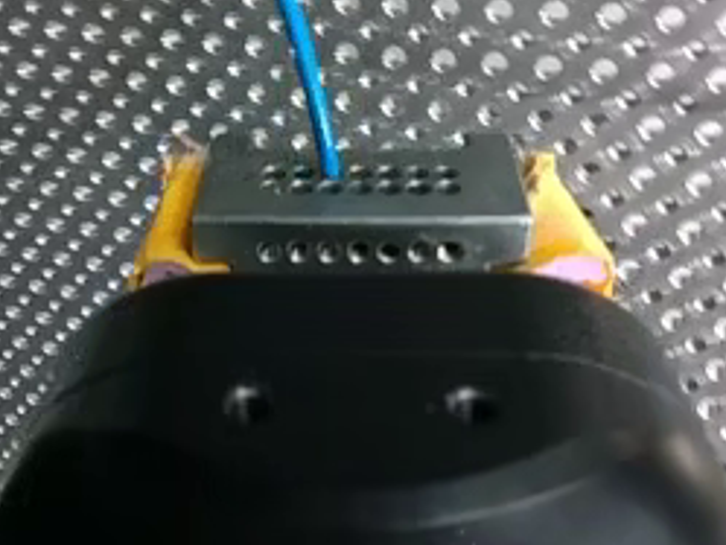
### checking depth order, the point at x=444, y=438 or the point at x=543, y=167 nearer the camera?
point at x=444, y=438

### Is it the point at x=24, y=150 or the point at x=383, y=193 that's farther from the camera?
point at x=24, y=150

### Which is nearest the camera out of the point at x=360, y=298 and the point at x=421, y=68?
point at x=360, y=298

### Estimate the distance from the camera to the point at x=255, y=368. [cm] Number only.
7.4

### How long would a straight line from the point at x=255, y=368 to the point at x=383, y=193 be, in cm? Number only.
4.7

